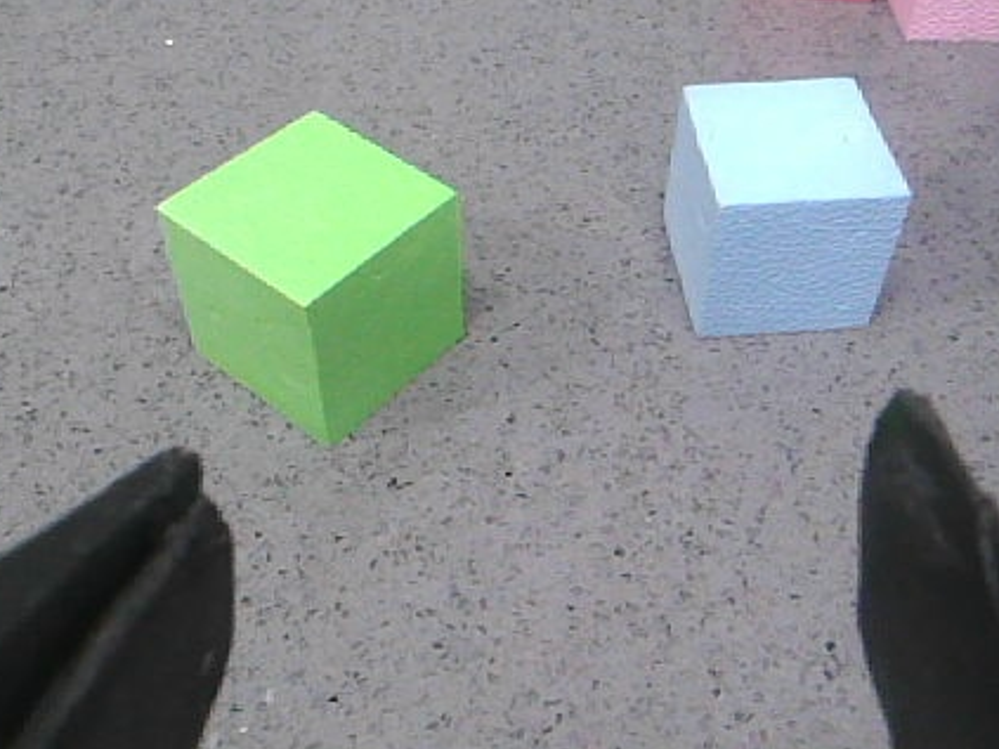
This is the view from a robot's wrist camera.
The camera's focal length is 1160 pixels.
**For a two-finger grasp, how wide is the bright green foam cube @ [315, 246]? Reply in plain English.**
Edge to edge, the bright green foam cube @ [315, 246] spans 8.9 cm.

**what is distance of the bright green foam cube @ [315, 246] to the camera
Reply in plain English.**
The range from the camera to the bright green foam cube @ [315, 246] is 31.4 cm.

